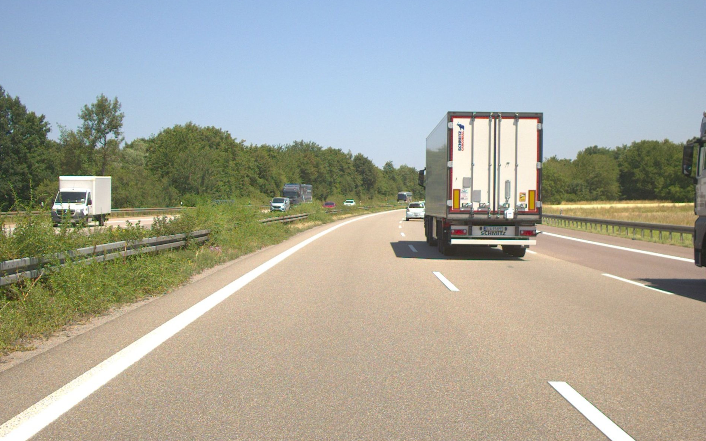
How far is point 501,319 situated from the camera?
16.8 meters

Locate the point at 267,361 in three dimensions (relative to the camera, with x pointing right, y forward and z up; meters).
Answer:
(-0.82, 12.20, -1.33)

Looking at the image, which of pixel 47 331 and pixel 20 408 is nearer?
pixel 20 408

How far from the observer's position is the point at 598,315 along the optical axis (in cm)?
1762

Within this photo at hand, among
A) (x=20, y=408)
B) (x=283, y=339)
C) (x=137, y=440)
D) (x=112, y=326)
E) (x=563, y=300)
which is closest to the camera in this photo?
(x=137, y=440)

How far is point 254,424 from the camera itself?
8.70 metres

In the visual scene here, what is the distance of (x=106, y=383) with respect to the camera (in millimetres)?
10547

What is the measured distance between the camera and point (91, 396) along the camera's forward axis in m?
9.93

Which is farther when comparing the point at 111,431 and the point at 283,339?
the point at 283,339

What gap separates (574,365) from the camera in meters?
12.1

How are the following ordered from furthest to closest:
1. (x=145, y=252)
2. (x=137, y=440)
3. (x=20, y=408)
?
(x=145, y=252) → (x=20, y=408) → (x=137, y=440)

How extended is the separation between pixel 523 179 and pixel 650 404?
2412cm

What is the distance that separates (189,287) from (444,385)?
39.9ft

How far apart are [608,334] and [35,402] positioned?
7591 mm

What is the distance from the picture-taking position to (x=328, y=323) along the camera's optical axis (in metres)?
15.9

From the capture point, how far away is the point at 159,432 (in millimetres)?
8355

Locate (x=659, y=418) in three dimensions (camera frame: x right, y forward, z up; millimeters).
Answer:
(2191, 9130, -1408)

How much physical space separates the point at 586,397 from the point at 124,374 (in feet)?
13.0

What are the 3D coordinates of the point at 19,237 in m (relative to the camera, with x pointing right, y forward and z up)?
(-4.64, 17.78, -0.23)

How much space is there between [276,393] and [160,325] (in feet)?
18.3

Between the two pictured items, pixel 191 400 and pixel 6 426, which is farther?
pixel 191 400

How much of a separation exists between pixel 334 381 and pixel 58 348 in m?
3.66

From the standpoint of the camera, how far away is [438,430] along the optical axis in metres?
8.63
